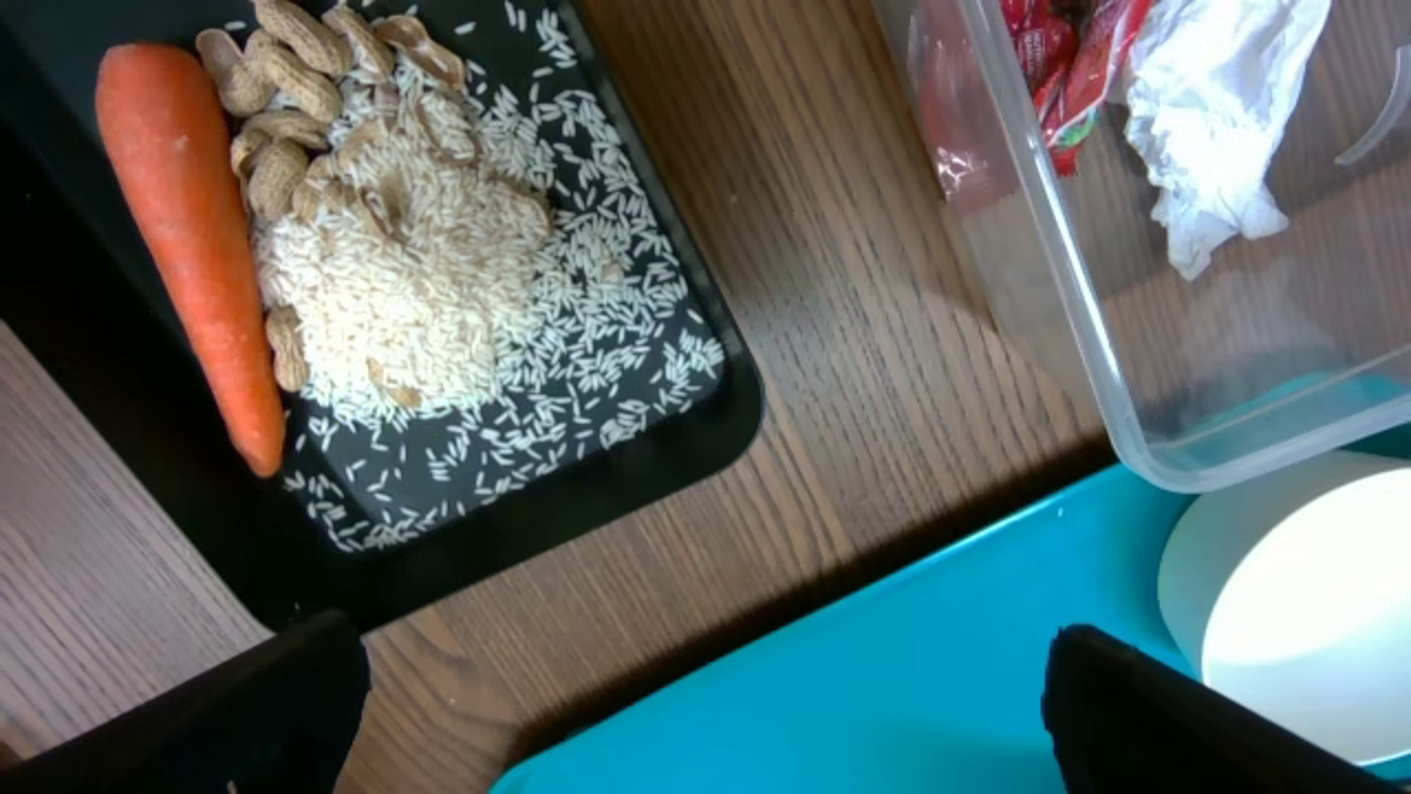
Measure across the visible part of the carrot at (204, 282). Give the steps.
True size ≈ 13.3 cm
Opposite edges: (140, 45), (257, 472)
Size in the image = √((257 − 140)² + (472 − 45)²) = 443 px
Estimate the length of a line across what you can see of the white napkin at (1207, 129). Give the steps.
True size ≈ 4.6 cm
Opposite edges: (1131, 115), (1278, 143)
Size in the image = √((1278 − 1131)² + (143 − 115)²) = 150 px
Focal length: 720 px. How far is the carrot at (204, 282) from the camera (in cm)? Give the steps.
Distance from the camera = focal length × true size ÷ size in the image = 720 × 13.3 ÷ 443 = 21.6 cm
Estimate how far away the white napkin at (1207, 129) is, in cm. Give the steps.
Distance from the camera = focal length × true size ÷ size in the image = 720 × 4.6 ÷ 150 = 22.1 cm
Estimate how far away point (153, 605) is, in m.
0.282
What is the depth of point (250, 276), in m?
0.227
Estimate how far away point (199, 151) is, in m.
0.205
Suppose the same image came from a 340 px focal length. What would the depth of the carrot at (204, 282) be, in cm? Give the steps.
Distance from the camera = focal length × true size ÷ size in the image = 340 × 13.3 ÷ 443 = 10.2 cm
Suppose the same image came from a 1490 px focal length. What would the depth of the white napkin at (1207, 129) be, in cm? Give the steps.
Distance from the camera = focal length × true size ÷ size in the image = 1490 × 4.6 ÷ 150 = 45.7 cm
